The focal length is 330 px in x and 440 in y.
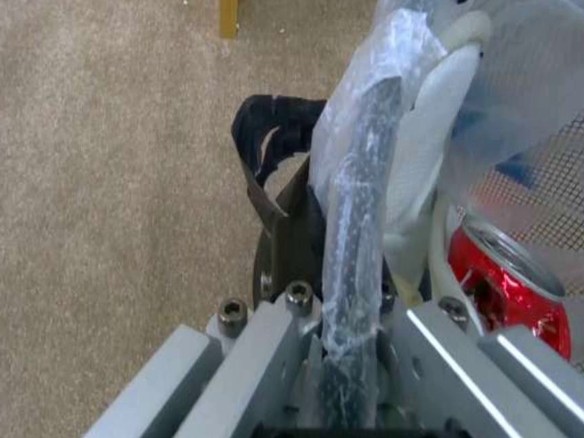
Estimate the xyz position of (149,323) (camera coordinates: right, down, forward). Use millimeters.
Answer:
(-163, 89, 375)

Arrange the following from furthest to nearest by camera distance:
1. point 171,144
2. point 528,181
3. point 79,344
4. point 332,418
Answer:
point 171,144, point 79,344, point 528,181, point 332,418

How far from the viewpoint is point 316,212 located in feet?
0.428

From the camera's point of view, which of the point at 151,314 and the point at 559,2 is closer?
the point at 559,2

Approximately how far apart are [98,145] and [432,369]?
0.459 m

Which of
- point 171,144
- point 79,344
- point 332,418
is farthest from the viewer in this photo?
point 171,144

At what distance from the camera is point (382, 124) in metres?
0.110

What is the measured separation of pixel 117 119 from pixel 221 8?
0.187 meters

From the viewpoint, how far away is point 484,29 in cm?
13.2

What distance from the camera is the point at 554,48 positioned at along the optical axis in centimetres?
16.2

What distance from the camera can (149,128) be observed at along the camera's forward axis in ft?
1.458

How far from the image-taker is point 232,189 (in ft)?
1.442

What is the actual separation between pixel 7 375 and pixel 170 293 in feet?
0.557

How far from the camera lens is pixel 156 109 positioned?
454 mm

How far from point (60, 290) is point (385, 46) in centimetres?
40.2

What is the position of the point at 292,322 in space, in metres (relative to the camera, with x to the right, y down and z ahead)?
(0.000, 0.021, 0.091)

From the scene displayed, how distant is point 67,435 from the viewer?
1.086ft

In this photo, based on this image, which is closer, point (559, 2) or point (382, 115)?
point (382, 115)

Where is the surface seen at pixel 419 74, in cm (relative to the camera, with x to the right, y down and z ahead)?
(4.5, -3.8, 11.6)

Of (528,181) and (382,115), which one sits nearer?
(382,115)

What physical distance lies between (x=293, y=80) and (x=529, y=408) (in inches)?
18.88

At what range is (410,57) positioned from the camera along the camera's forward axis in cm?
11.6

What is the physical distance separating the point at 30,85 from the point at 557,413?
572 mm
